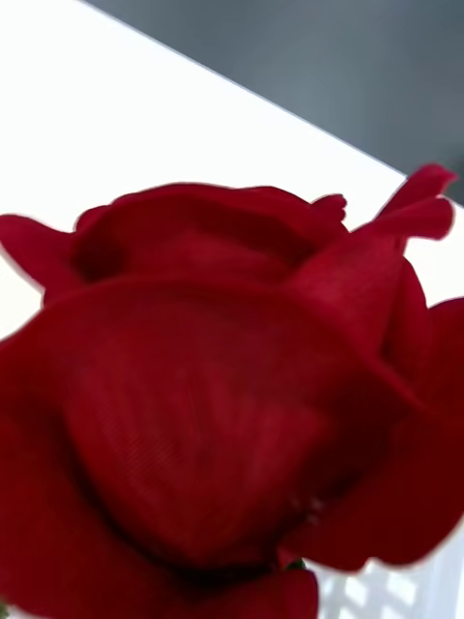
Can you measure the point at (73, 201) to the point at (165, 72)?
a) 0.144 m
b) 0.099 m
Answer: a)
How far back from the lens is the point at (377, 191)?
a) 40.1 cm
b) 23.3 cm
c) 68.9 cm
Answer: a)
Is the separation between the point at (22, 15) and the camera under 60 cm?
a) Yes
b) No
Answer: a)
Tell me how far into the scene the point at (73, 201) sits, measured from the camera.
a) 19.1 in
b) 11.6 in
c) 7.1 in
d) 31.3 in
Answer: b)
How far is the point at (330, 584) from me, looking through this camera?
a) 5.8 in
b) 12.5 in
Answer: b)
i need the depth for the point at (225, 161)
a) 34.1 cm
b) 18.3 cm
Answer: a)
